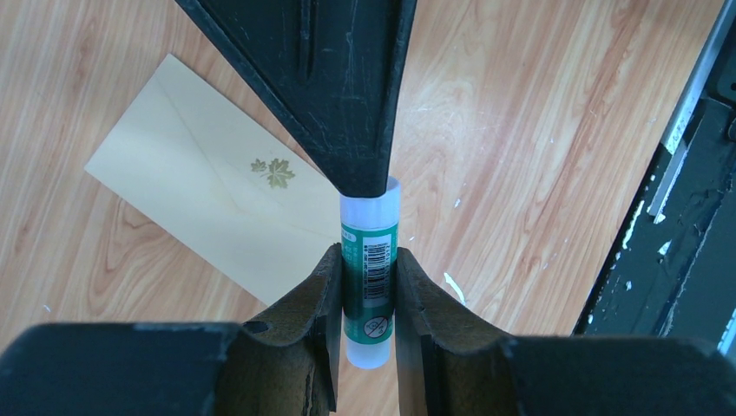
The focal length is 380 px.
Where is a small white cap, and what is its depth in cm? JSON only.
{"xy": [369, 357], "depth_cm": 14.1}
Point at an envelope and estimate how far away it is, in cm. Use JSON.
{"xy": [190, 160], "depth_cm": 28.5}
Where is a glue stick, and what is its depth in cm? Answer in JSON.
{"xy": [369, 214], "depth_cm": 11.4}
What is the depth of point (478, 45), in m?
0.290
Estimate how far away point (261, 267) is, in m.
0.298
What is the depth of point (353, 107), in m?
0.093
